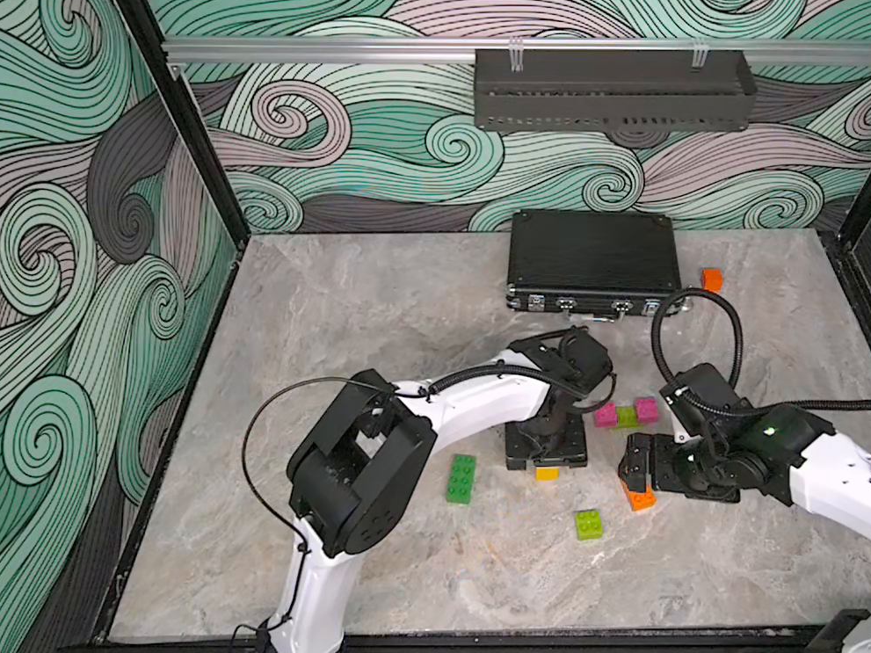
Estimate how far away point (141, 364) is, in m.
0.962
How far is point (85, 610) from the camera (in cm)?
83.2
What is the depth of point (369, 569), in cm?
84.2
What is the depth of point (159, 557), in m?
0.853
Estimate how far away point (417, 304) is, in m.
1.134
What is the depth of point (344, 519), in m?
0.506
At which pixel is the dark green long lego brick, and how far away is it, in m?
(463, 474), 0.910 m
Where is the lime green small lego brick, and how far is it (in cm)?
(588, 524), 86.3 cm
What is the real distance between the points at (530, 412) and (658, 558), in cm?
34.5
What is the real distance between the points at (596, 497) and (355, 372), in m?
0.434
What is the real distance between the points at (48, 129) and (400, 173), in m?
0.546
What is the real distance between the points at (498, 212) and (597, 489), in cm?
56.4
